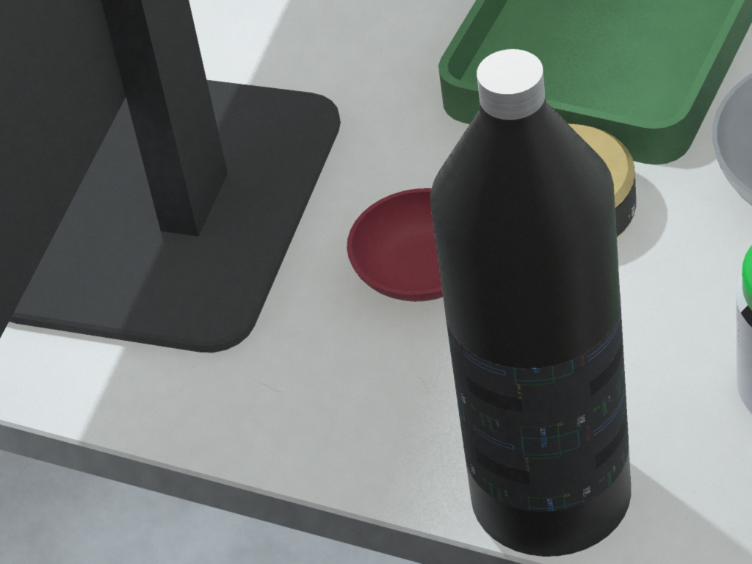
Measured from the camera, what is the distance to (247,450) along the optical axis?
1.358m

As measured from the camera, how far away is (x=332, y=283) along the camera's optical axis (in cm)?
143.9

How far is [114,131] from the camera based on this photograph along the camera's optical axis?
1537 mm

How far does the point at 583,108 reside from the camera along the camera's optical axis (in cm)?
147.2

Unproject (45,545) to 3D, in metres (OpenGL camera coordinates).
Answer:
(-0.318, -0.254, -2.312)

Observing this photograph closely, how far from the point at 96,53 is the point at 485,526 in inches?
13.44

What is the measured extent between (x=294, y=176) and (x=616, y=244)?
372 millimetres

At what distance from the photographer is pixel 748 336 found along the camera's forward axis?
1.284m

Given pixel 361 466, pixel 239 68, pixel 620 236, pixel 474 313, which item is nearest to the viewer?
pixel 474 313

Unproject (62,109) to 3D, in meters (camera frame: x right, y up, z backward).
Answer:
(-0.171, 0.094, -1.310)

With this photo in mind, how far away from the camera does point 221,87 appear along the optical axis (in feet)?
5.100

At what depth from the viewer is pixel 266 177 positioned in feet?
4.897

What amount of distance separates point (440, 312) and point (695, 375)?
0.513 ft

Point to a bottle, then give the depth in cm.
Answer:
(534, 318), 114.4 cm

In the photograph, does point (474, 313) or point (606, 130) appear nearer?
point (474, 313)

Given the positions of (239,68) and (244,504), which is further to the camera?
(239,68)

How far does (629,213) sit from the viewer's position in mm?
1432

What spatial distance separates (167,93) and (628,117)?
30.3 cm
